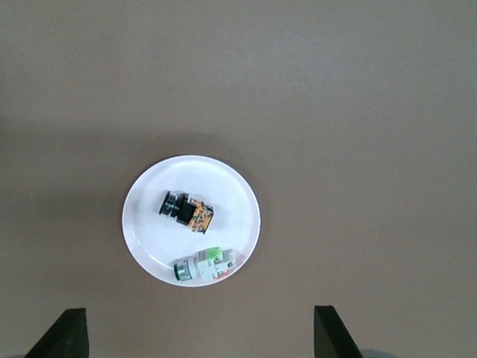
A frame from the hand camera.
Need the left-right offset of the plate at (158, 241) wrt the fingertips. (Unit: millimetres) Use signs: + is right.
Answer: -79
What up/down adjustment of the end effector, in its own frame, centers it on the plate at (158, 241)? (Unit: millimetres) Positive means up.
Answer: -77
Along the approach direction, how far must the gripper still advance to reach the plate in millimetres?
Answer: 366
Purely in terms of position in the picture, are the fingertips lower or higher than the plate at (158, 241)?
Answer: lower
